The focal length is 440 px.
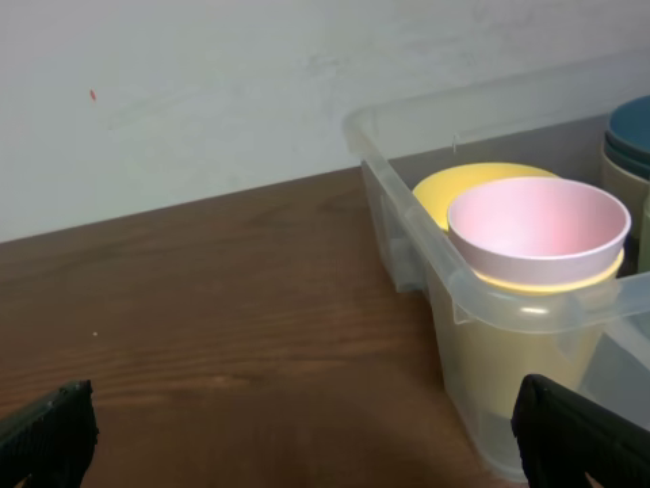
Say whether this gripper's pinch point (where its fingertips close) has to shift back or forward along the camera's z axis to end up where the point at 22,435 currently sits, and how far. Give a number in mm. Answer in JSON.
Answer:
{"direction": "back", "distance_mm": 28}

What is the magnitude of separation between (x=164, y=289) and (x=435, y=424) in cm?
29.4

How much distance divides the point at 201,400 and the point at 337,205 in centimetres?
29.4

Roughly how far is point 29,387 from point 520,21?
0.655m

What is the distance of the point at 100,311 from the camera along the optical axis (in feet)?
1.399

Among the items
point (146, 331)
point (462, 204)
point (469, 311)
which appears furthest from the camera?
point (146, 331)

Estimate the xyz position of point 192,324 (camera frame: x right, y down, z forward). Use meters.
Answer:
(-0.119, 0.072, 0.388)

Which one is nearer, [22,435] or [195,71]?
[22,435]

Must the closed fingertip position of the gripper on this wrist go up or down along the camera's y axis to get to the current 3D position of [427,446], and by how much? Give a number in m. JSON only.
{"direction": "down", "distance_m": 0.085}

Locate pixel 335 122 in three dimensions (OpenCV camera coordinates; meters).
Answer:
(0.012, -0.160, 0.585)

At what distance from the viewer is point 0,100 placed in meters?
0.516

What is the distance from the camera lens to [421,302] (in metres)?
0.368

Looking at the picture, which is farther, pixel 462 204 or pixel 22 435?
pixel 462 204

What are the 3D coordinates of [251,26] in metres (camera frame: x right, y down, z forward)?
(-0.088, -0.257, 0.513)

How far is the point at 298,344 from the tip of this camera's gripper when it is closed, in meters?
0.257

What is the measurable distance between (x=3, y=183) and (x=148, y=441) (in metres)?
0.473

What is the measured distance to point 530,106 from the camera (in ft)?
1.266

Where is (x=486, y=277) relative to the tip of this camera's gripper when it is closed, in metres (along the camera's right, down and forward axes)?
(0.079, -0.019, 0.105)

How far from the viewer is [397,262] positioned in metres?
0.373

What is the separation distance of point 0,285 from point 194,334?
1.009 ft

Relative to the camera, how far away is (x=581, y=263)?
187 millimetres

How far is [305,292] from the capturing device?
40.4 cm

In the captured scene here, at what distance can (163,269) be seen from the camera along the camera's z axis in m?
0.475

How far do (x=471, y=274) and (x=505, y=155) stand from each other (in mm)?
273

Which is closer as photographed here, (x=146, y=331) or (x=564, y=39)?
(x=146, y=331)

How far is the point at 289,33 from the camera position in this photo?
1.712 feet

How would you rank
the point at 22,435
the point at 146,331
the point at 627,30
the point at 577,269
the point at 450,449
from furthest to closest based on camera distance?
the point at 627,30
the point at 146,331
the point at 450,449
the point at 577,269
the point at 22,435
